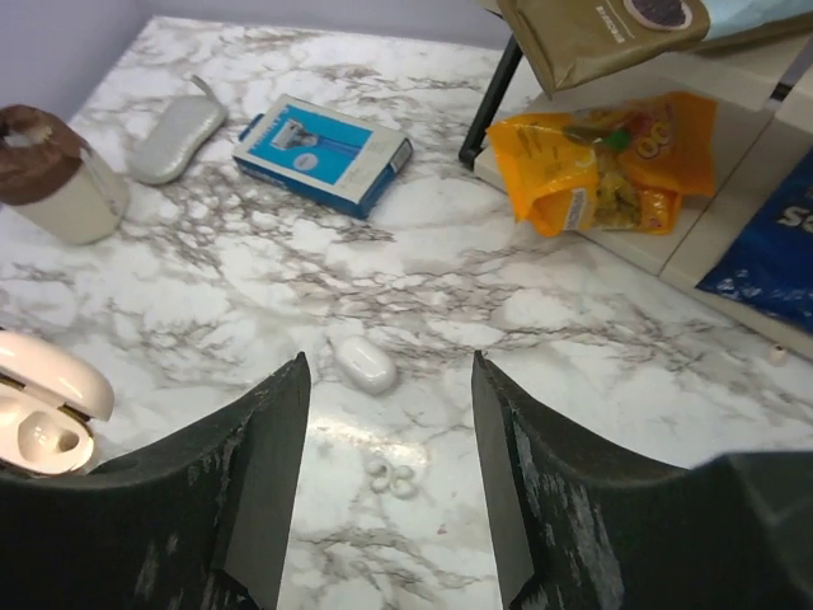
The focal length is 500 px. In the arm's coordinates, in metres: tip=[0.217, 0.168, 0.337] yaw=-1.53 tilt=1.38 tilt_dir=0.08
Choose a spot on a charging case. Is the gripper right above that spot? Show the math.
Charging case: pixel (52, 390)
Going straight down, the gripper lands at: (466, 508)
Error right in the picture ≈ -0.116 m
Error up in the picture ≈ 0.002 m
Picture right, in the arm's axes = (cos(yaw), sin(yaw)) = (cos(-1.53), sin(-1.53)) = (0.041, -0.999)
Picture up, in the arm's axes = (-sin(yaw), cos(yaw)) = (0.999, 0.041)
Move = error right * picture right + error up * picture up = -0.116 * (0.041, -0.999) + 0.002 * (0.999, 0.041) = (-0.003, 0.116) m
Target = tip + move = (0.217, 0.168) + (-0.003, 0.116) = (0.214, 0.284) m
Distance to move = sqrt((-0.003)^2 + 0.116^2) = 0.116 m
Lined up (within 0.02 m)? 0.116 >= 0.02, so no
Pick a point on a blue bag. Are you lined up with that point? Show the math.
Blue bag: pixel (764, 272)
Going straight down, the gripper lands at: (466, 508)
Error right in the picture ≈ 0.275 m
Error up in the picture ≈ 0.178 m
Picture right, in the arm's axes = (cos(yaw), sin(yaw)) = (cos(-1.53), sin(-1.53)) = (0.041, -0.999)
Picture up, in the arm's axes = (-sin(yaw), cos(yaw)) = (0.999, 0.041)
Move = error right * picture right + error up * picture up = 0.275 * (0.041, -0.999) + 0.178 * (0.999, 0.041) = (0.189, -0.267) m
Target = tip + move = (0.217, 0.168) + (0.189, -0.267) = (0.406, -0.099) m
Distance to move = sqrt(0.189^2 + (-0.267)^2) = 0.327 m
Lined up (within 0.02 m)? 0.327 >= 0.02, so no
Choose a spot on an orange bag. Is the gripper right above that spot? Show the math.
Orange bag: pixel (607, 168)
Going straight down, the gripper lands at: (466, 508)
Error right in the picture ≈ 0.151 m
Error up in the picture ≈ 0.268 m
Picture right, in the arm's axes = (cos(yaw), sin(yaw)) = (cos(-1.53), sin(-1.53)) = (0.041, -0.999)
Picture up, in the arm's axes = (-sin(yaw), cos(yaw)) = (0.999, 0.041)
Move = error right * picture right + error up * picture up = 0.151 * (0.041, -0.999) + 0.268 * (0.999, 0.041) = (0.274, -0.140) m
Target = tip + move = (0.217, 0.168) + (0.274, -0.140) = (0.491, 0.028) m
Distance to move = sqrt(0.274^2 + (-0.140)^2) = 0.308 m
Lined up (within 0.02 m)? 0.308 >= 0.02, so no
